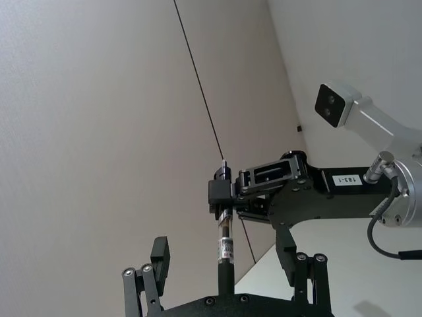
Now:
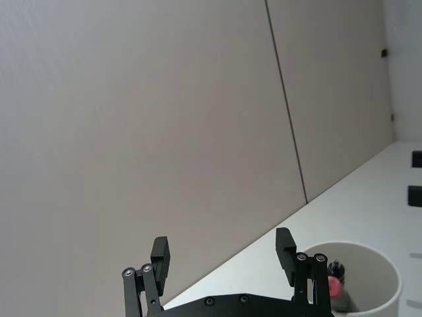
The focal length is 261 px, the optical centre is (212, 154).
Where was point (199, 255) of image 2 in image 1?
out of view
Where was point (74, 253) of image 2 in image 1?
out of view
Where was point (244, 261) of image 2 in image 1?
out of view
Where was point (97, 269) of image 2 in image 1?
out of view
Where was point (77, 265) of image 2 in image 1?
out of view
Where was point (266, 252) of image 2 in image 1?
out of view
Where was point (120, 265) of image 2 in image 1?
out of view
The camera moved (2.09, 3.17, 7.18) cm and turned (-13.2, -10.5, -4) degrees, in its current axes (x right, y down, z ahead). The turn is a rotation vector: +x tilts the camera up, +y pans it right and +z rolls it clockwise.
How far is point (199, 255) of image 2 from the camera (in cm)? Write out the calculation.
Same point in image 1: out of view, so can't triangulate
Depth by eye ≈ 50.8 cm
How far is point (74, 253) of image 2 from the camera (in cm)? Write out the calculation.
Same point in image 1: out of view, so can't triangulate
Depth by eye ≈ 39.3 cm
